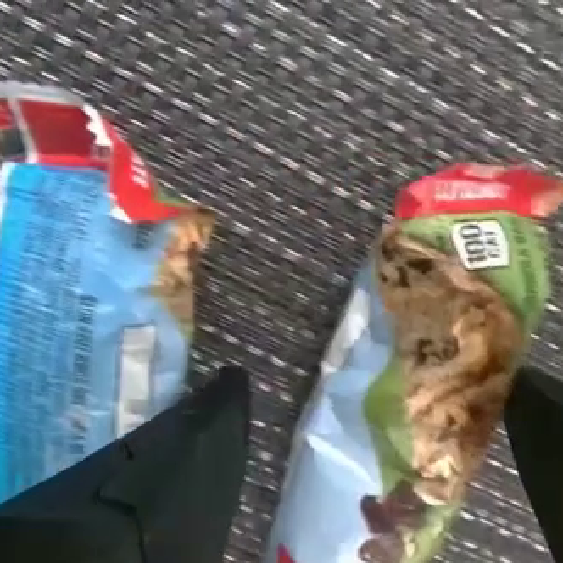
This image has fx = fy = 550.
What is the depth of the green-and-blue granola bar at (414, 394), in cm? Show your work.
True size ≈ 3.2 cm
Opposite edges: (324, 359), (496, 427)
Size in pixels = √((496 − 324)² + (427 − 359)²) = 185 px
Depth = focal length × true size / size in pixels = 550 × 3.2 / 185 = 9.5 cm
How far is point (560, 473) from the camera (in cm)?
8.5
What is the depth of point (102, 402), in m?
0.09
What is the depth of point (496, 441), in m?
0.12
